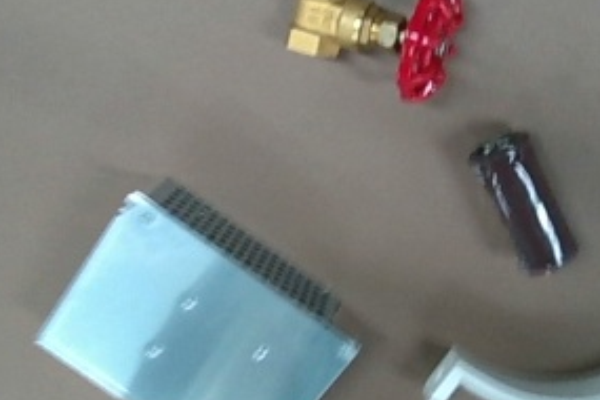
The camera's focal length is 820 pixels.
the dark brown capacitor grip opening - 2.5 cm
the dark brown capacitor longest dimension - 6.7 cm
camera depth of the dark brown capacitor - 37.1 cm
